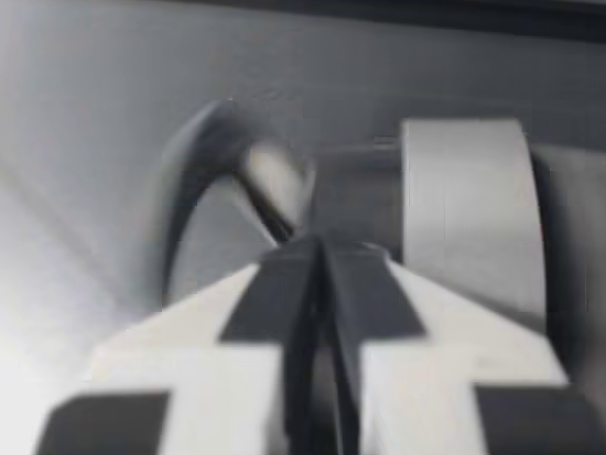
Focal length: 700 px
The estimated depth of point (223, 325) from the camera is 7.6 cm.
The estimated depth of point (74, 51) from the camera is 39.8 cm.
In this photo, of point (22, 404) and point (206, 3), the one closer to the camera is point (206, 3).
